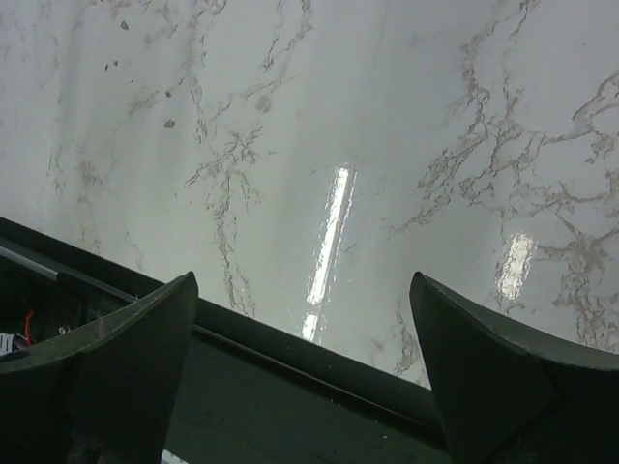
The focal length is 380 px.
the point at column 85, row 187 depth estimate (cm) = 37.0
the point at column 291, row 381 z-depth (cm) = 29.6
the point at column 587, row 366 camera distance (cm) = 6.2
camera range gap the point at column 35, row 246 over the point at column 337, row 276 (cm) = 13.3
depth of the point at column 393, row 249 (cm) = 26.0
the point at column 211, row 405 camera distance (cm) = 32.3
